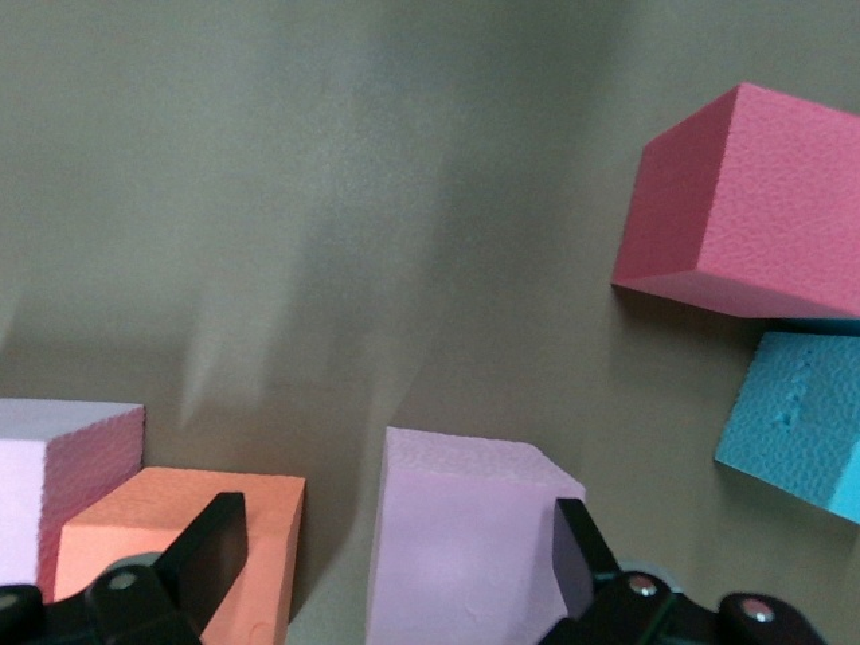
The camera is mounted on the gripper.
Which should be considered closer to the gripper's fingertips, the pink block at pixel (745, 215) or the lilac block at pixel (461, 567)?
The lilac block
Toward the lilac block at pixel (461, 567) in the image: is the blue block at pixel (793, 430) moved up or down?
Down
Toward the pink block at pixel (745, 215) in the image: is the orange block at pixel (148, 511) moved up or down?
Up
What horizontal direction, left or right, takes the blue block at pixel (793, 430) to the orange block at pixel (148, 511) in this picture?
Left
